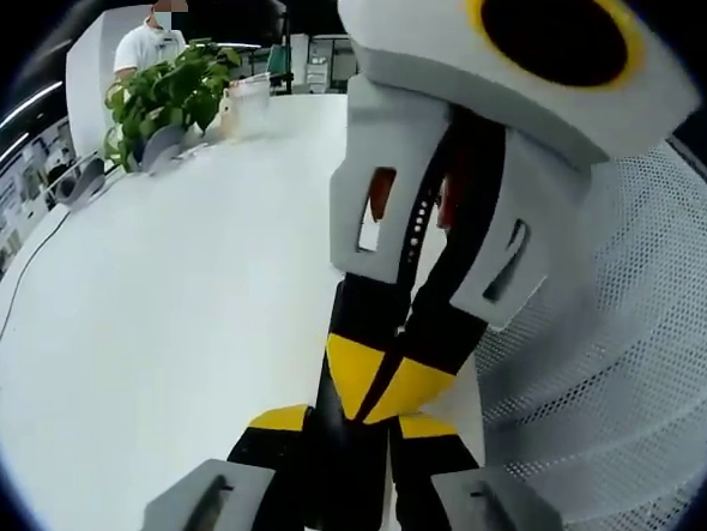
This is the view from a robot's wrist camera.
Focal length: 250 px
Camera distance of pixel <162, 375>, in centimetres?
11.9 cm
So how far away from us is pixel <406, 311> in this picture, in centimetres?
8.2 cm
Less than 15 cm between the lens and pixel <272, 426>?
yes
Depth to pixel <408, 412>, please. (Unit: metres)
0.094 m
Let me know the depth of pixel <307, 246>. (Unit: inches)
8.5 in
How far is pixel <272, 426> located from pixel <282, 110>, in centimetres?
89.2 cm
